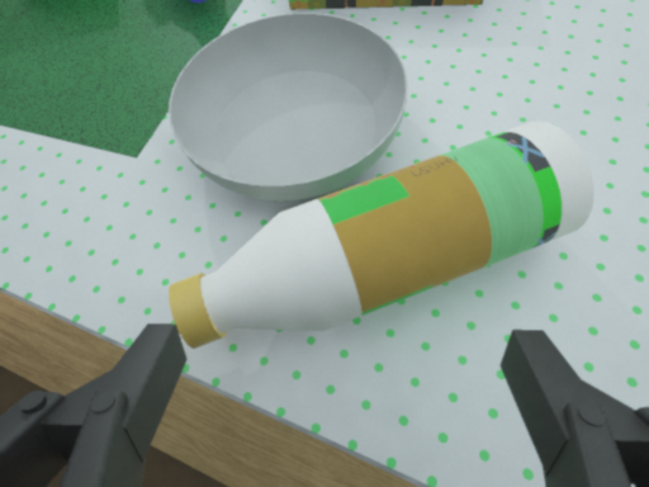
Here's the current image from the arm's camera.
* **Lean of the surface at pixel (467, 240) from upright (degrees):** 41 degrees
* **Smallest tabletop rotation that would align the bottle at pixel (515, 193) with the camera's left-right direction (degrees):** 21 degrees
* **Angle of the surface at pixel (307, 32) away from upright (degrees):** 14 degrees
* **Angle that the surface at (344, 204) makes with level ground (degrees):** 20 degrees
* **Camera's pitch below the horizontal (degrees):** 63 degrees
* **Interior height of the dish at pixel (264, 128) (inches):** 1.2 inches
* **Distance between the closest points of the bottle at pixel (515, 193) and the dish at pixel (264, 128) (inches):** 0.5 inches
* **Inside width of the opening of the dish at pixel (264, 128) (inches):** 5.2 inches
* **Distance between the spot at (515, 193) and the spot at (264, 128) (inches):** 6.2 inches
